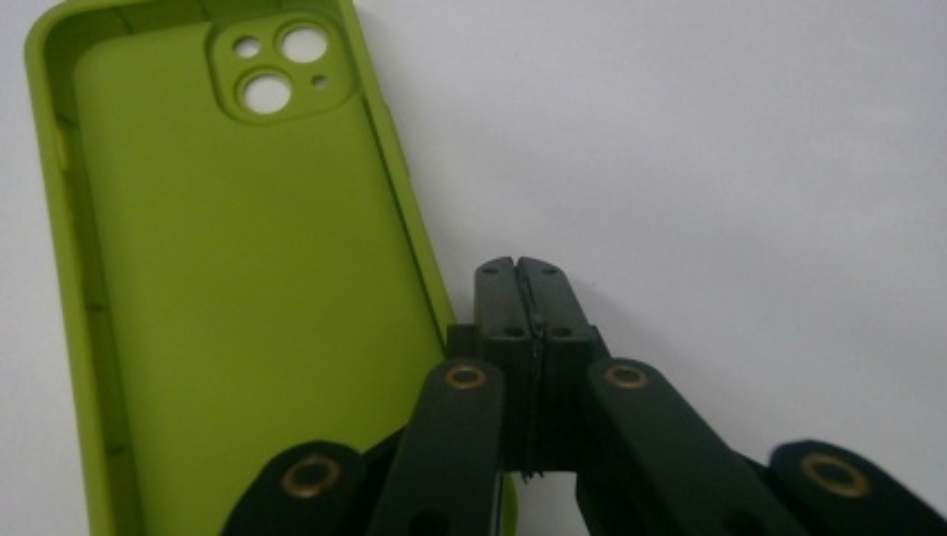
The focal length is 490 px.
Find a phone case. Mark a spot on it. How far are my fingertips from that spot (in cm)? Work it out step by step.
Where the fingertips would meet: at (510, 296), depth ≈ 11.2 cm
Phone case: at (257, 307), depth ≈ 11.4 cm
Forward = object depth - fingertip depth = 11.4 - 11.2 = 0.2 cm
Right of the fingertips ≈ -5.9 cm
Down from the fingertips ≈ 0.3 cm
Distance = √(forward² + right² + down²) = √(0.2² + (-5.9)² + 0.3²) = 5.9 cm
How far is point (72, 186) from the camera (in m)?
0.111
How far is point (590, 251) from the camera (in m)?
0.127
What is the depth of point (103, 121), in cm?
12.0
